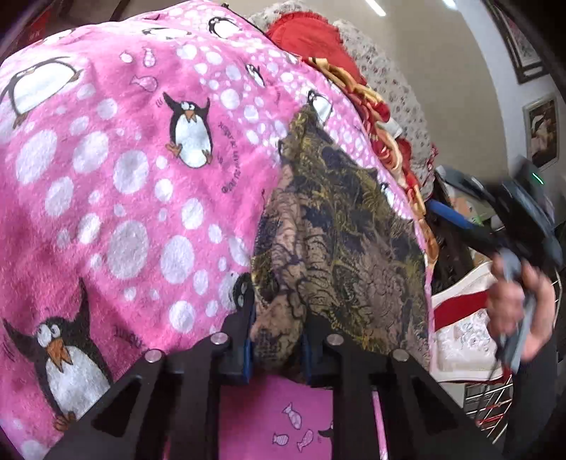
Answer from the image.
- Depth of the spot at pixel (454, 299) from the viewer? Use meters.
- 0.608 m
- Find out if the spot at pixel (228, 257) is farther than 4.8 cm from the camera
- Yes
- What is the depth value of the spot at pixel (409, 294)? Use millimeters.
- 310 mm
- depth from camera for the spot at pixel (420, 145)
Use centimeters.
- 88.1 cm
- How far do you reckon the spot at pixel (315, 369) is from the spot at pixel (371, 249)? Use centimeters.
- 19.0 cm
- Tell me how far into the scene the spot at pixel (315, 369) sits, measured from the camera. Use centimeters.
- 6.6 cm
